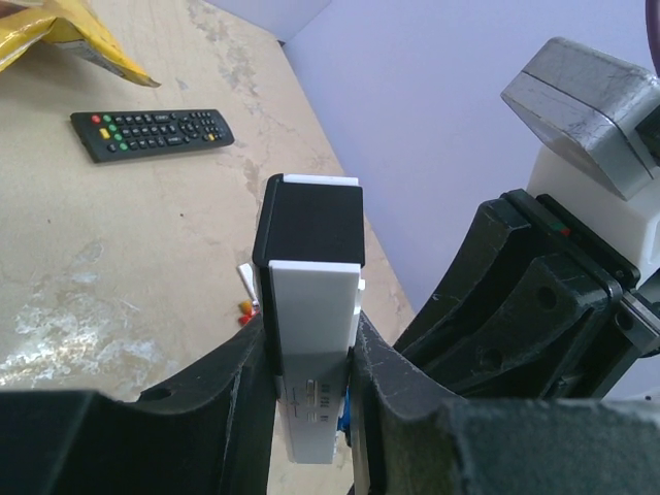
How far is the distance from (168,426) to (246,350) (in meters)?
0.056

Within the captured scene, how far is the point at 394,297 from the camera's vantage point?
743 mm

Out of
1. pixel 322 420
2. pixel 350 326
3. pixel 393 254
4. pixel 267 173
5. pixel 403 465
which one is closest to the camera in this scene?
pixel 403 465

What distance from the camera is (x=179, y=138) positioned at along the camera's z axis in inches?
16.78

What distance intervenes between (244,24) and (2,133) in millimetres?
526

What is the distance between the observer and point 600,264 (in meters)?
0.140

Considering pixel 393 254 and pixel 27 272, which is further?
pixel 393 254

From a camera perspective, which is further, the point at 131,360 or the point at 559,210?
the point at 131,360

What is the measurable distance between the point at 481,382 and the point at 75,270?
0.301 metres

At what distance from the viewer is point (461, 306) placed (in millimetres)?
170

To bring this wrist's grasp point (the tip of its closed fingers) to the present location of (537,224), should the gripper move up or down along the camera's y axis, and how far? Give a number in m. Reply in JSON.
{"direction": "up", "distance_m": 0.034}

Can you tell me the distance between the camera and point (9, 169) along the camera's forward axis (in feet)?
0.978

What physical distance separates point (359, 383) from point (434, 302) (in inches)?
4.12

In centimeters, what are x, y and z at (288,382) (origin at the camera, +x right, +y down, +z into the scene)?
(-1.4, 3.9, 11.8)

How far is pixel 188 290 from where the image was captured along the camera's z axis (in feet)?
1.257

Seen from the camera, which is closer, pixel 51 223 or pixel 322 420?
pixel 322 420

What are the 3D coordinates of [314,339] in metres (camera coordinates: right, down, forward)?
(-0.006, 0.022, 0.099)

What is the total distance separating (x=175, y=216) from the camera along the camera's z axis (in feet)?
1.340

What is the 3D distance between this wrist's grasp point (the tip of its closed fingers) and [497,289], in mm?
80

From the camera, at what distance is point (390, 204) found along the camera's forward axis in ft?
2.653

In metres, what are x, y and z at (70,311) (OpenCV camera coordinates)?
(-0.195, 0.045, 0.292)

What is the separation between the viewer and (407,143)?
2.538 feet

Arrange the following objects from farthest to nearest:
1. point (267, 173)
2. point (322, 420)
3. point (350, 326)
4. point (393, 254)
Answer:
point (393, 254)
point (267, 173)
point (322, 420)
point (350, 326)

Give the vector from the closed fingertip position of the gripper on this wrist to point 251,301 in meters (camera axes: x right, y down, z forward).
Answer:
(-0.086, 0.031, 0.293)

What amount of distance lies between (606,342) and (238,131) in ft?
1.705

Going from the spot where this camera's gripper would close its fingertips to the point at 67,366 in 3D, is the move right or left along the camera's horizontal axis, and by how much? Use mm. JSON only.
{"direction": "left", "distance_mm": 178}

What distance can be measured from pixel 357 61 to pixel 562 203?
2.398ft
